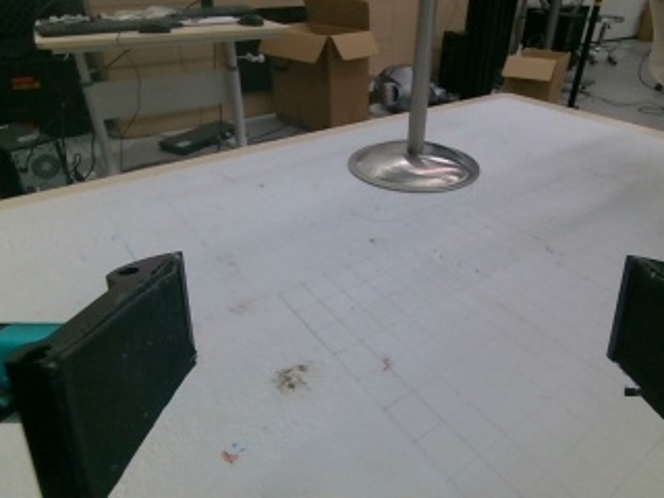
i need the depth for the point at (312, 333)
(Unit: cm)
29.0 cm.

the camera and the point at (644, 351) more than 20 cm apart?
No.

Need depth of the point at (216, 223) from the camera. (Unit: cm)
41.4 cm.

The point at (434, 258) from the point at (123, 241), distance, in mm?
261 mm.

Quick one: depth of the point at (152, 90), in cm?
195.0 cm.

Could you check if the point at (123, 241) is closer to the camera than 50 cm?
Yes.

